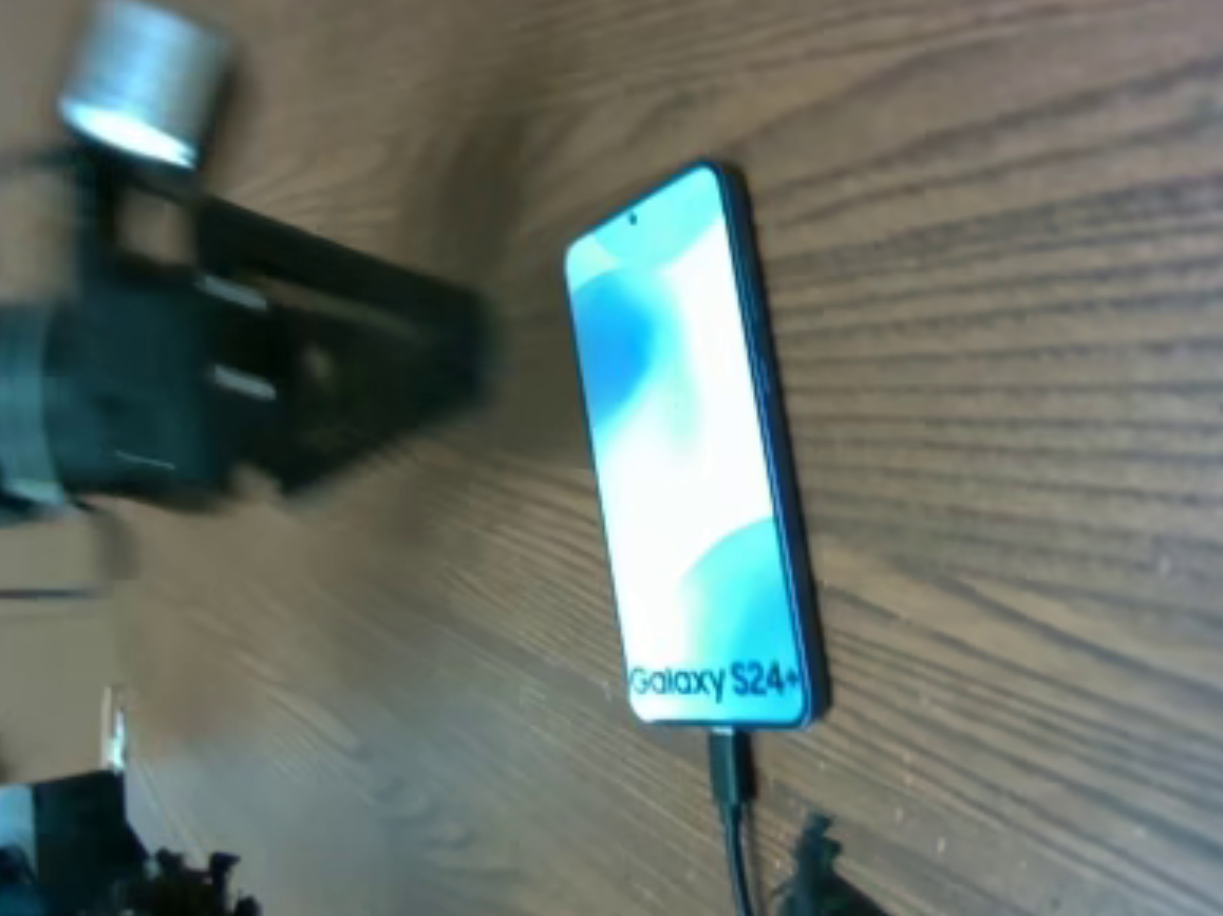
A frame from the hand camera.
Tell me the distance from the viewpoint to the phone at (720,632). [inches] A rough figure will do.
12
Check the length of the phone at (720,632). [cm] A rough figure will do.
15
